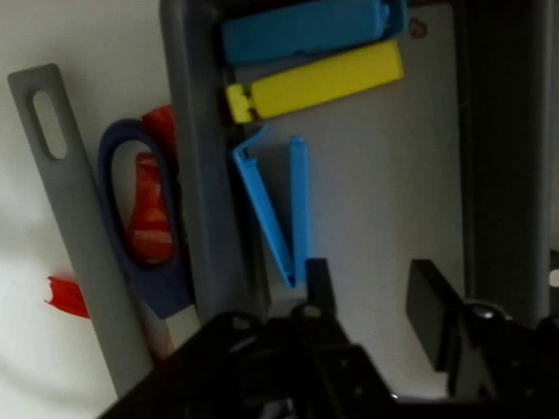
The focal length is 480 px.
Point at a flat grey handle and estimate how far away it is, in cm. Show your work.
Pixel: (86, 230)
Endpoints: (61, 236), (102, 223)
Size in the image = sqrt((102 - 61)^2 + (236 - 223)^2) = 43 px
Real size: about 1.7 cm
Distance from the camera = focal length * real size / size in the image = 480 * 1.7 / 43 = 19.0 cm
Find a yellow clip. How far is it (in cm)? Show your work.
Pixel: (326, 80)
Endpoints: (231, 108), (400, 58)
Size in the image = sqrt((400 - 231)^2 + (108 - 58)^2) = 176 px
Real size: about 6.2 cm
Distance from the camera = focal length * real size / size in the image = 480 * 6.2 / 176 = 16.9 cm
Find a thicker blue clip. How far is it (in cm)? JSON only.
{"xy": [303, 29], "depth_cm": 15.5}
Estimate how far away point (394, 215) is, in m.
0.196
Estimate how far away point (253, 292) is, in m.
0.193
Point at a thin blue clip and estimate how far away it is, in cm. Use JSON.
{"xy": [299, 198], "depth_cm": 17.7}
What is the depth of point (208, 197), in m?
0.154
